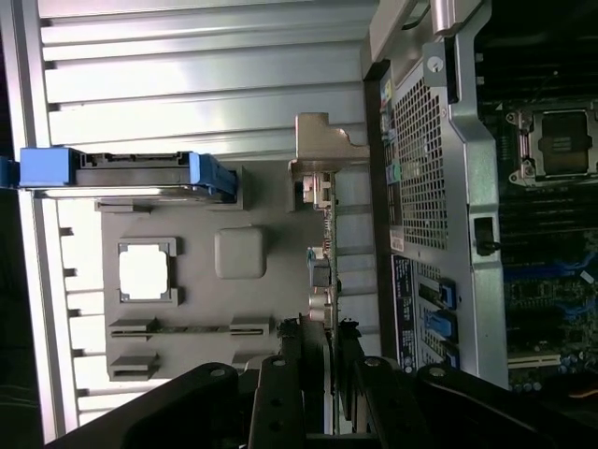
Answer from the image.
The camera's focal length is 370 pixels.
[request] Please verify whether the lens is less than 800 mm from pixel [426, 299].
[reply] Yes
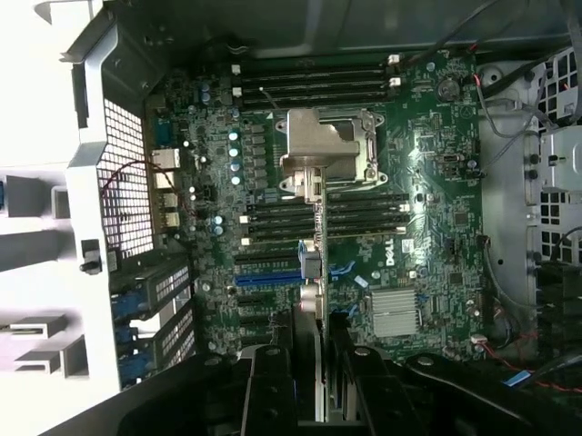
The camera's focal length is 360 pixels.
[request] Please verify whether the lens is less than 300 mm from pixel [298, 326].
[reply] Yes
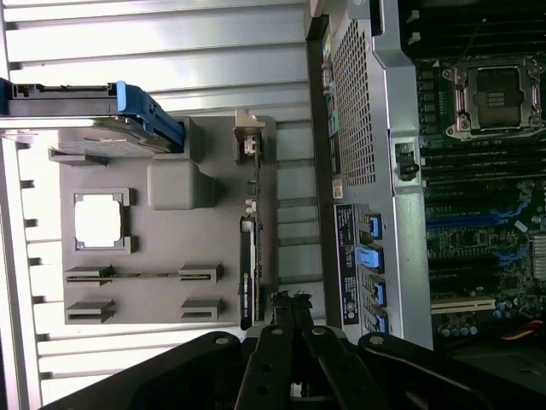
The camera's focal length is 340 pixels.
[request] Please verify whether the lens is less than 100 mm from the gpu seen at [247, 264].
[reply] No
